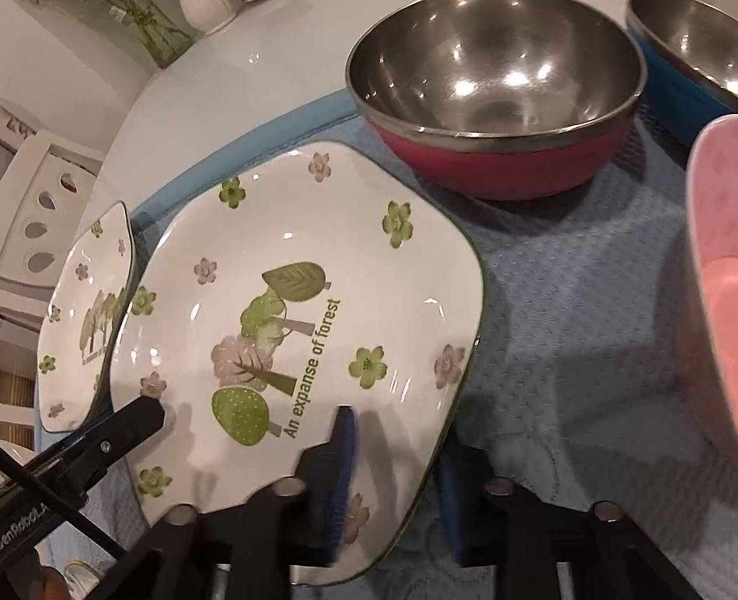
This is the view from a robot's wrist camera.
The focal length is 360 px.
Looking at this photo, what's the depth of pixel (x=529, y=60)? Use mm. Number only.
126
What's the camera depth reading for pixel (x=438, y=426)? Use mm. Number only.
99
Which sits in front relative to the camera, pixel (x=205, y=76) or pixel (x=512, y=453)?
pixel (x=512, y=453)
